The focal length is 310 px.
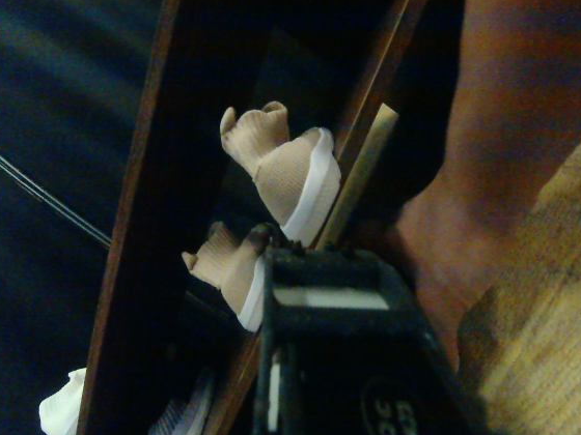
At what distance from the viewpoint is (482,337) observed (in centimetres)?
19.3

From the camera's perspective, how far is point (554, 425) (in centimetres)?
14.3

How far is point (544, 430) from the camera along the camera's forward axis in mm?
145

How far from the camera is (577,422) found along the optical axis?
13.5 centimetres

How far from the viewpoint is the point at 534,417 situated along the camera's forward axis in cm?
15.1
